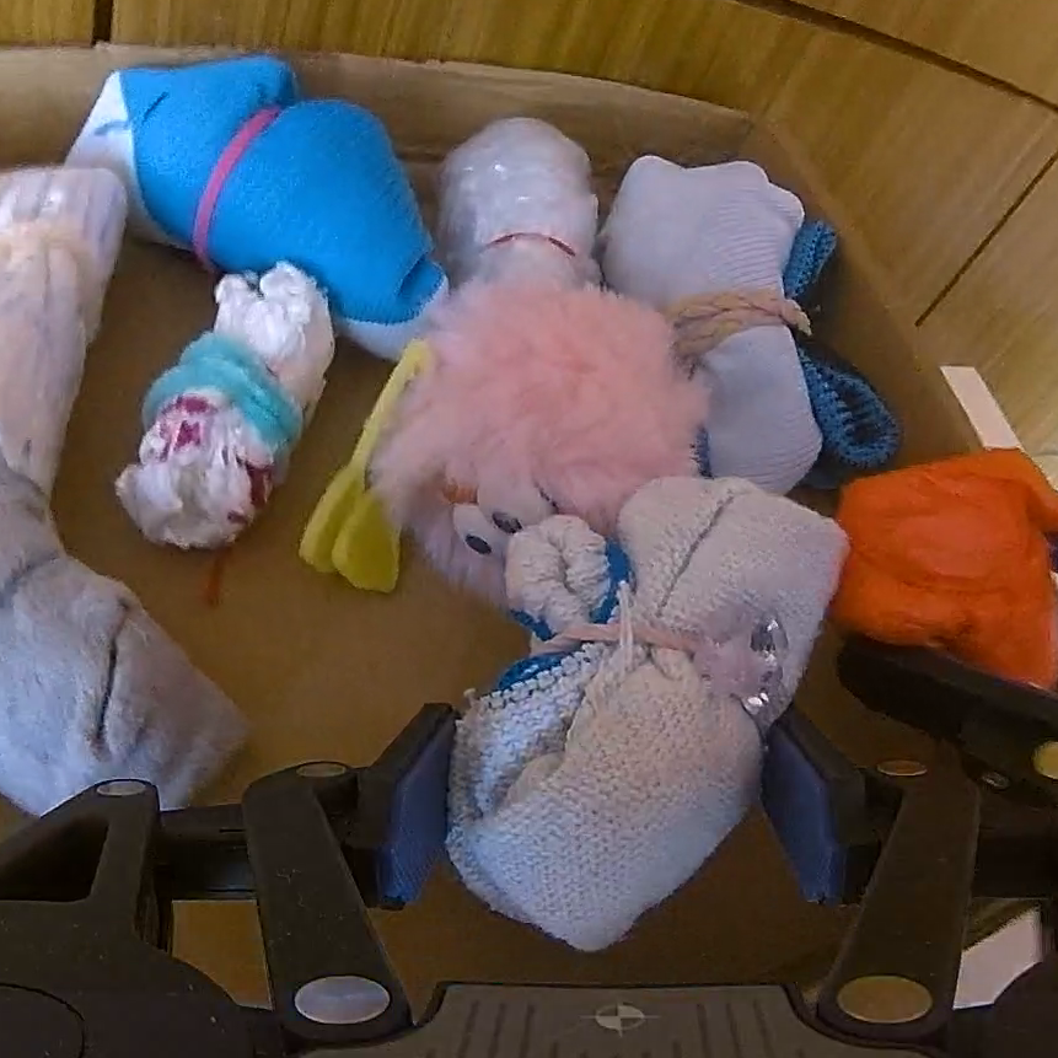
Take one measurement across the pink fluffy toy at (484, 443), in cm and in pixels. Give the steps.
True span ≈ 6.2 cm
Endpoints: (383, 507), (669, 327)
Span in the image = √((669 − 383)² + (507 − 327)²) = 338 px
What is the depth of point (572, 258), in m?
0.199
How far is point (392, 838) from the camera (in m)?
0.096
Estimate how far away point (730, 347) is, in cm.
19.9
